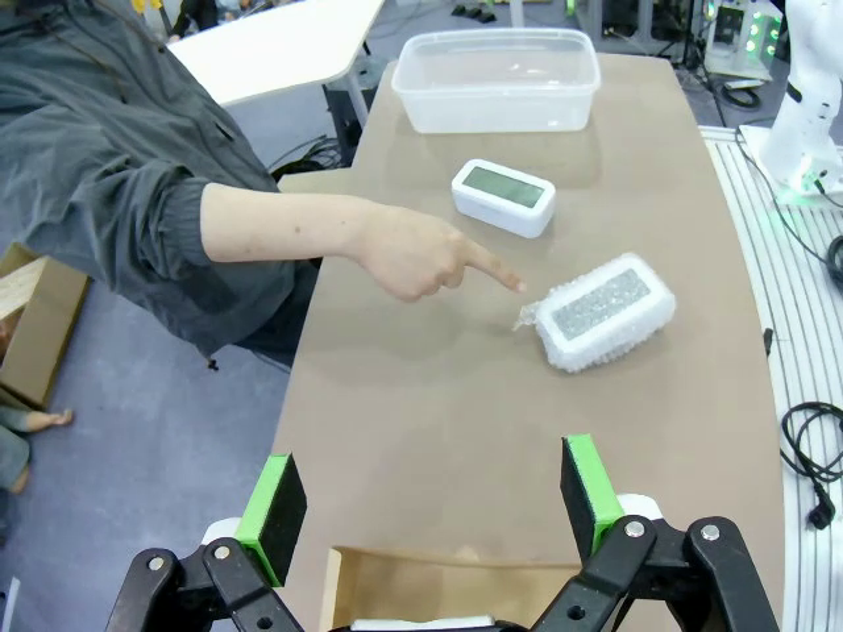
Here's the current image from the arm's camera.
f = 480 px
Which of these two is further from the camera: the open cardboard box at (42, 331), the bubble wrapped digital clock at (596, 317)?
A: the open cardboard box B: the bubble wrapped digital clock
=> A
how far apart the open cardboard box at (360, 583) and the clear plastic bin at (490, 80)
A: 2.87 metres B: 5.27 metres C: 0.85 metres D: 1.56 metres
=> C
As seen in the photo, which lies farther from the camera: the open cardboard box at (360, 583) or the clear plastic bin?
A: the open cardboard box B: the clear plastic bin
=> B
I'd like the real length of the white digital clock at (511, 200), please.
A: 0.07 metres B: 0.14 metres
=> B
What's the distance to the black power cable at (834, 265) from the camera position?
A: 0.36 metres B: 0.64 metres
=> B
